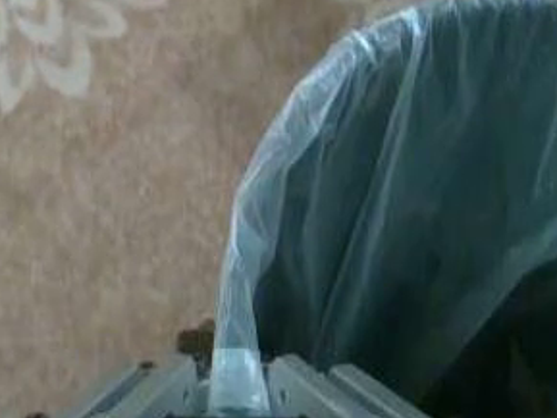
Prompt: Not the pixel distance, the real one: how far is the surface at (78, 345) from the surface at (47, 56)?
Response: About 0.191 meters.

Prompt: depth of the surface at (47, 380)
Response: About 0.409 meters.

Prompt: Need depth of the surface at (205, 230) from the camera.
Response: About 0.462 meters.

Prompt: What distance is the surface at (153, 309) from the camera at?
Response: About 0.435 meters.

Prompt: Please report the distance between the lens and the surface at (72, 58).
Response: About 0.500 meters.

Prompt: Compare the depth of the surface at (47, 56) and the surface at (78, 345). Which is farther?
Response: The surface at (47, 56).

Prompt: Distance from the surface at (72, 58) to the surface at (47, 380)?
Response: About 0.202 meters.

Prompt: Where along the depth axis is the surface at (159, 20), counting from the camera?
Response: About 0.525 meters.

